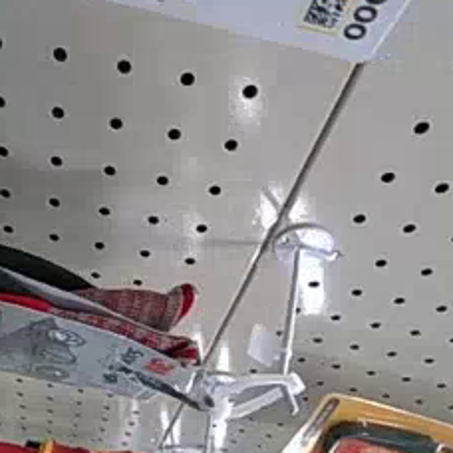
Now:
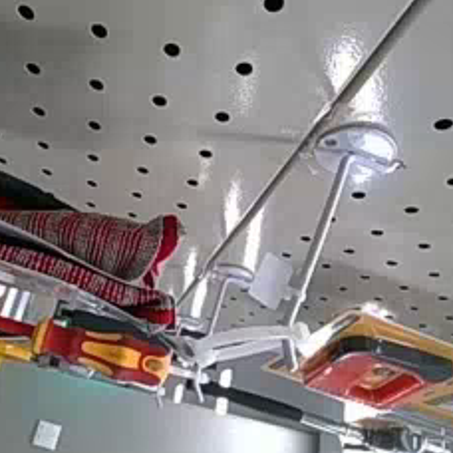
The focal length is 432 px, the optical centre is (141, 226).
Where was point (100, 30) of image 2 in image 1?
[110, 170]
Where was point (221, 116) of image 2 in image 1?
[201, 228]
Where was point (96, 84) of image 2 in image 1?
[104, 211]
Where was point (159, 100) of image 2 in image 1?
[153, 219]
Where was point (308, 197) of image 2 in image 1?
[275, 291]
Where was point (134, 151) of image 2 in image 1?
[131, 265]
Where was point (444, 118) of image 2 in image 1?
[358, 213]
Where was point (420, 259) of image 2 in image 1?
[375, 339]
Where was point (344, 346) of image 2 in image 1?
[333, 435]
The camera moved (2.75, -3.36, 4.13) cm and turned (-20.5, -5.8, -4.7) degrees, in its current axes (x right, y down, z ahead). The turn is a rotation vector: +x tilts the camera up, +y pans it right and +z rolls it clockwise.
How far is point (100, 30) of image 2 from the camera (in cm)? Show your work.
Same point in image 1: (110, 170)
Lens distortion: small
With the camera's turn undone = (110, 170) rotated by (20.5, 5.8, 4.7) degrees = (165, -3)
Disparity in x = 165 - 100 = 65 px
Pixels from centre = 165 - 141 = 24 px
Depth = (focal length * move right - pixels from centre * move ahead) / disparity = (432 * 2.75 - 24 * 4.13) / 65 = (1188 - 99.12) / 65 = 1088.88 / 65 = 16.8 cm
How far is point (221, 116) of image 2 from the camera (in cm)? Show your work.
Same point in image 1: (201, 228)
Lens distortion: small
With the camera's turn undone = (201, 228) rotated by (20.5, 5.8, 4.7) degrees = (259, 73)
Disparity in y = 73 - 116 = -43 px
Pixels from centre = 73 - 226 = -153 px
Depth = (focal length * move down - pixels from centre * move ahead) / disparity = (432 * (-3.36) - (-153) * 4.13) / (-43) = (-1451.52 - (-631.89)) / (-43) = -819.63 / (-43) = 19.1 cm
